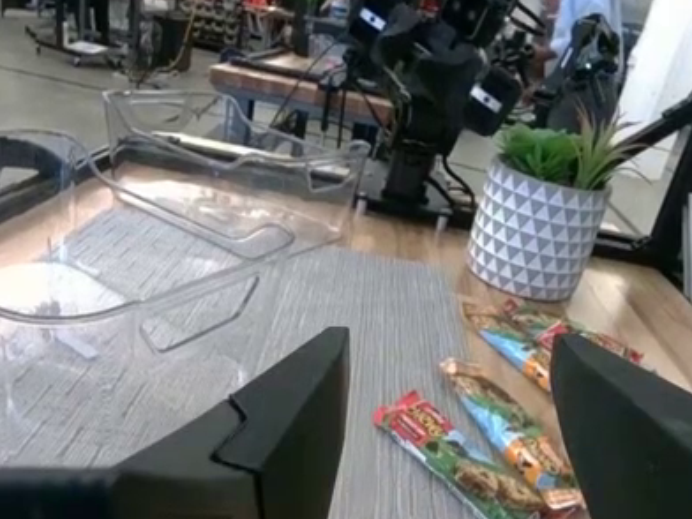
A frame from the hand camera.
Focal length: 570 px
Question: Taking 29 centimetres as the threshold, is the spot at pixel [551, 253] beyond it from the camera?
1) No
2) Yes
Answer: 2

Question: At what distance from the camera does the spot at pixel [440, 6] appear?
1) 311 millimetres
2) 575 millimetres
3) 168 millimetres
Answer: 2

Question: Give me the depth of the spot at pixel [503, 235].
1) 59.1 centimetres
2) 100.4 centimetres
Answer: 1

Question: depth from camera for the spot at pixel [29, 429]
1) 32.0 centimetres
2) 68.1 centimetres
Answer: 1

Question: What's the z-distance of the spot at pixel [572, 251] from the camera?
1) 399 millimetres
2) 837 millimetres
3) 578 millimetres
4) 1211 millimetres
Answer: 3

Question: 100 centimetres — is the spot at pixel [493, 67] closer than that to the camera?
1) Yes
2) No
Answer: 1

